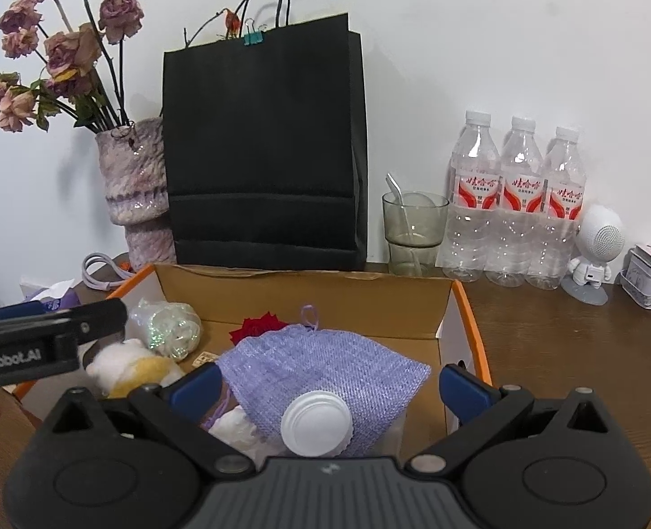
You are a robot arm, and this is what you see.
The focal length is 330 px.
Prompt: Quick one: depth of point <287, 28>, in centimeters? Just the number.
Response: 29.9

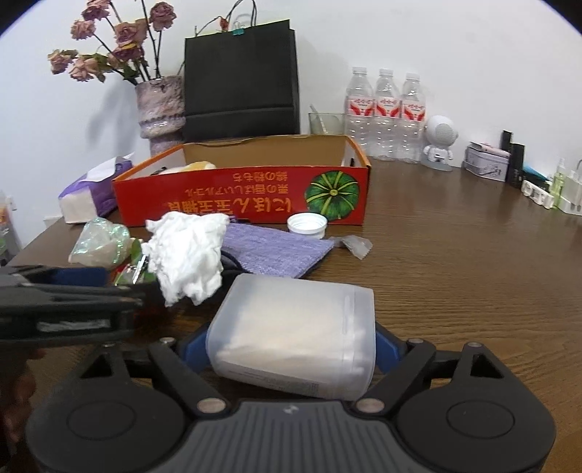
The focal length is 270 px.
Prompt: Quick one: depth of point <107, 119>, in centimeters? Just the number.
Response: 63.4

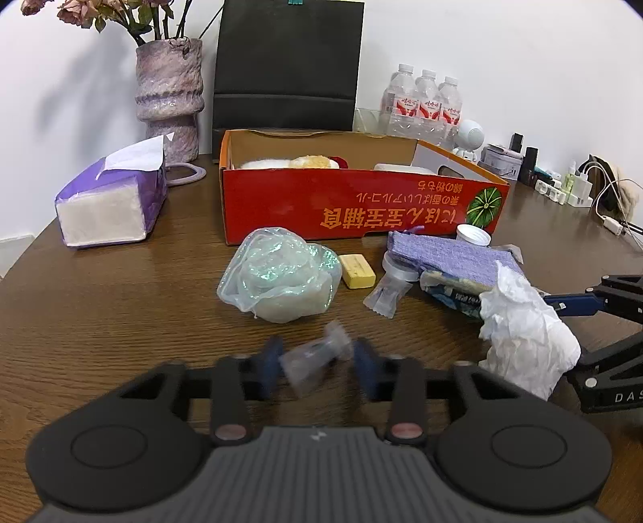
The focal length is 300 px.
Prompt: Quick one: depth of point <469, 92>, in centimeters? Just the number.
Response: 61.1

